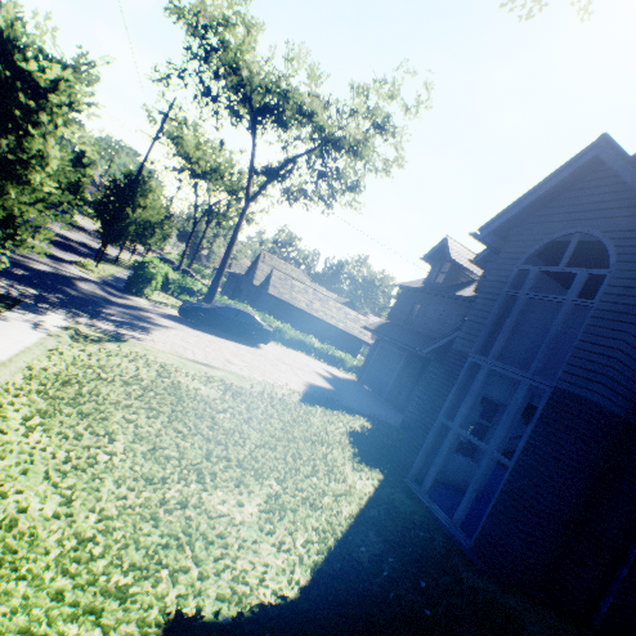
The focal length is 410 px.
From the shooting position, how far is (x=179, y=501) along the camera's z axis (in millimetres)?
6323

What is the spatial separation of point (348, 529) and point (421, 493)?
3087 millimetres

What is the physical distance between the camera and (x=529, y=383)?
832 centimetres

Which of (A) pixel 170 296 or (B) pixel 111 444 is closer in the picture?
(B) pixel 111 444

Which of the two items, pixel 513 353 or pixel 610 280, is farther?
pixel 513 353

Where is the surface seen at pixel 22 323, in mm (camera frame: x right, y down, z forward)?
(-7509, 162, 10561)

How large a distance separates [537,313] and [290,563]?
32.9 ft

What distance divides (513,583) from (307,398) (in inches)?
354

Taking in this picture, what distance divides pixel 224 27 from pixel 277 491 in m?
26.8

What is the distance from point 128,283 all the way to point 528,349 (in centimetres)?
2035

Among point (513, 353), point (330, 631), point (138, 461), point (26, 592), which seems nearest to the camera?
point (26, 592)

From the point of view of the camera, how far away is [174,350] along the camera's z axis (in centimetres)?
1451

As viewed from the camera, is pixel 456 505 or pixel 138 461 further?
pixel 456 505

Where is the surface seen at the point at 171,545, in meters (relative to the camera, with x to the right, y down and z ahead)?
(-1.89, 2.95, 5.31)

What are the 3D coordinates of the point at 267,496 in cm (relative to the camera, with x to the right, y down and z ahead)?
(-90, 317, 726)

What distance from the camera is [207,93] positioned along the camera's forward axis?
26902 millimetres

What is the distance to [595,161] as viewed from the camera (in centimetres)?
913

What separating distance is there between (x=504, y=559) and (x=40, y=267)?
66.3 feet

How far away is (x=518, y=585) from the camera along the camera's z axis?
7.24 metres

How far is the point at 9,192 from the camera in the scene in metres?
8.76

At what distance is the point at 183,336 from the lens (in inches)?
684

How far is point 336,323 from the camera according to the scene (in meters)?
39.4

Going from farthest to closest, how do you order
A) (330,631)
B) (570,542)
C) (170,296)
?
(170,296) → (570,542) → (330,631)
